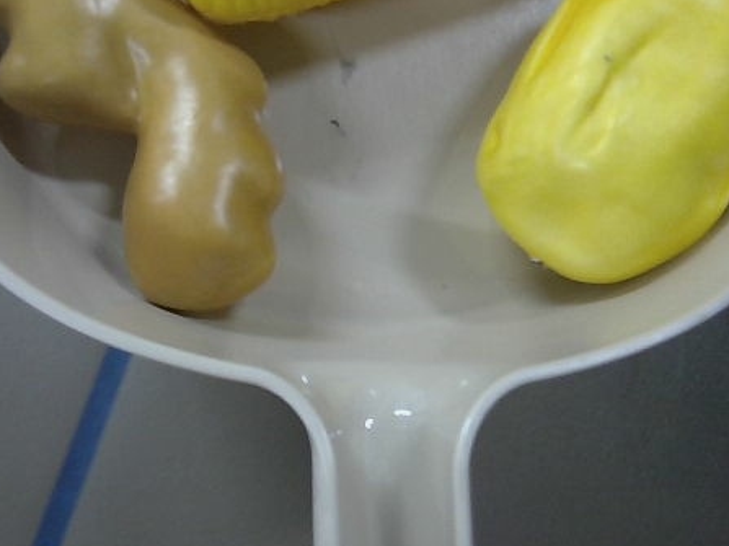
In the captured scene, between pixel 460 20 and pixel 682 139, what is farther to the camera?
pixel 460 20

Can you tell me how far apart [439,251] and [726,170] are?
73mm

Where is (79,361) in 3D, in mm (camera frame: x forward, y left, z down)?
(281, 108, 33)

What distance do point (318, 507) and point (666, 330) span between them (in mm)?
81

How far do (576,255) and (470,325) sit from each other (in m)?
0.032

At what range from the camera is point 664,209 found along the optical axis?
183 millimetres

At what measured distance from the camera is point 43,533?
262 millimetres

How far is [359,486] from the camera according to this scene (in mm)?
144

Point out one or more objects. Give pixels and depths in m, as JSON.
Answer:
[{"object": "beige dustpan", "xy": [390, 538], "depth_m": 0.141}, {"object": "tan ginger root", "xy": [159, 129], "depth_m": 0.182}]

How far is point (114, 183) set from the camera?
20.1 cm

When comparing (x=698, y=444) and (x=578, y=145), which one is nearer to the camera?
(x=578, y=145)

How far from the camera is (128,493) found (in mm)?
268

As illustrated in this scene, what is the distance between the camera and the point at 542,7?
219 mm

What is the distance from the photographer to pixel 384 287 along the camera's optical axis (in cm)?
20.7

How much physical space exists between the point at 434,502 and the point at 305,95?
122 mm

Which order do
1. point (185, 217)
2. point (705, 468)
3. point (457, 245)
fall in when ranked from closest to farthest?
point (185, 217) < point (457, 245) < point (705, 468)

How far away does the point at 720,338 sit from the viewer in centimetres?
29.7

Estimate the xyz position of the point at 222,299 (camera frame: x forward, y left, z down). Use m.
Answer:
(0.185, 0.035, 0.006)
